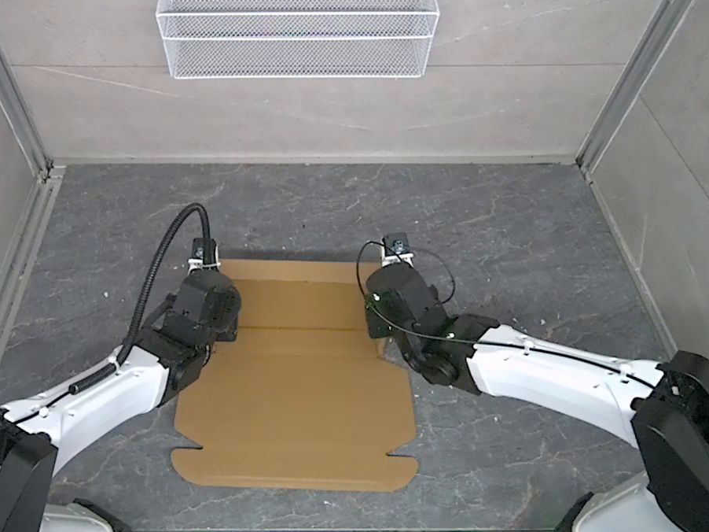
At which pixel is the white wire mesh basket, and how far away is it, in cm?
(205, 24), 91.9 cm
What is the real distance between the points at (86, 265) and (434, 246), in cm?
65.6
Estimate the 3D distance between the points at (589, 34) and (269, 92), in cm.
60.2
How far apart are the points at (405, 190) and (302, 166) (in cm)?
22.4
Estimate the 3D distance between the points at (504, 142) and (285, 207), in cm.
50.4
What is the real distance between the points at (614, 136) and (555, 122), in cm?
12.1
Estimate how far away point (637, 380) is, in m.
0.49
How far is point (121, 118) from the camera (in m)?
1.20
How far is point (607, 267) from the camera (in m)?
1.07
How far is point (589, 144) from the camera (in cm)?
123.3
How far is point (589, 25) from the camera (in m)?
1.03
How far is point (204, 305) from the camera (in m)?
0.68
